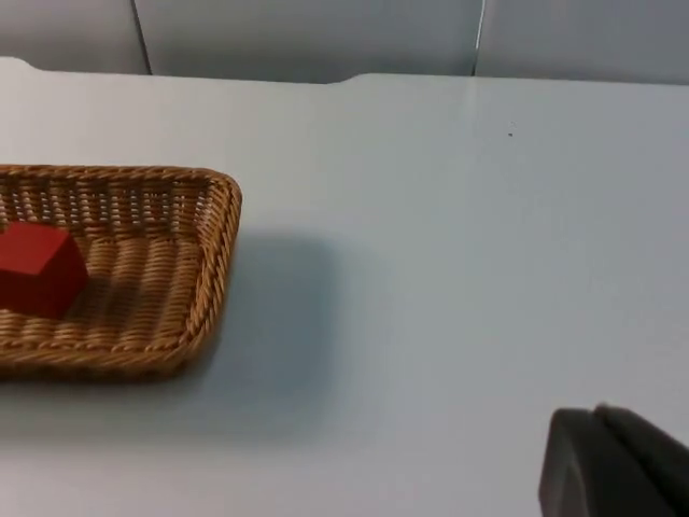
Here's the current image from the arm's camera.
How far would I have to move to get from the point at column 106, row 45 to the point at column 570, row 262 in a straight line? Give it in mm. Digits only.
617

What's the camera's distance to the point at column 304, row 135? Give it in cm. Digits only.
69.0

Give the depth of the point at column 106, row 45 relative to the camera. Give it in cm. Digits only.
82.2

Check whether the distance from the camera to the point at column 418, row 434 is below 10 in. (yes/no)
No.

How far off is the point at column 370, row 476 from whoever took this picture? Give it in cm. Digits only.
42.9

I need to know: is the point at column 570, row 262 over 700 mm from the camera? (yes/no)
No.

